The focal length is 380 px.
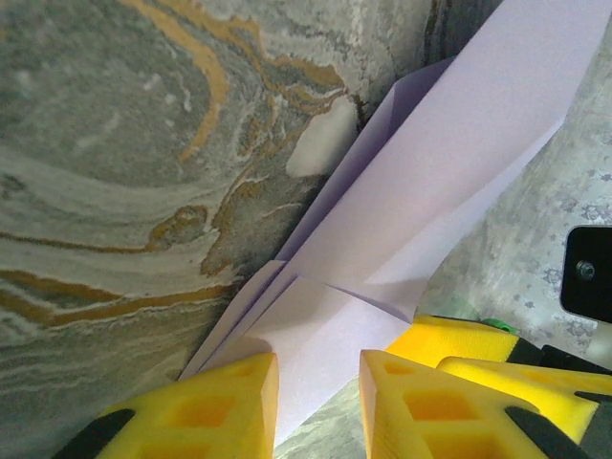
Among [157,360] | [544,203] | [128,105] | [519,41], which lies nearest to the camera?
[128,105]

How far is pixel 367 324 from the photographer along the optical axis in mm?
107

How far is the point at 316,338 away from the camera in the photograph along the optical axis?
99mm

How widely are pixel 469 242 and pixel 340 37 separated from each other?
152mm

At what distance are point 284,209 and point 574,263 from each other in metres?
0.17

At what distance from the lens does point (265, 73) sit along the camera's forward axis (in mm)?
56

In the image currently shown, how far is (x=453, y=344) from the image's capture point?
0.523 feet

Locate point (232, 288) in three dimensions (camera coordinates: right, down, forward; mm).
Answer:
(-15, 11, 73)

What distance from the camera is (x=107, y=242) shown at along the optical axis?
0.165 feet

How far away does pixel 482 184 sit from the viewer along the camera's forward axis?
0.359ft

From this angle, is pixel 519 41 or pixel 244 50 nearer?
pixel 244 50

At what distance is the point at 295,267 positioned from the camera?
8.4 centimetres

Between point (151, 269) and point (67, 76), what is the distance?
2.9 centimetres

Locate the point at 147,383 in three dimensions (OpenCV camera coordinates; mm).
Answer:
(-30, 28, 69)

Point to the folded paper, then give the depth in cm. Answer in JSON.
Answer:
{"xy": [421, 182], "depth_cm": 9.5}

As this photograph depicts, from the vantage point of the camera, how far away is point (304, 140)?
2.71 inches

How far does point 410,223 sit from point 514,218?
0.19m

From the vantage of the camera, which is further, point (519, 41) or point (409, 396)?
point (519, 41)
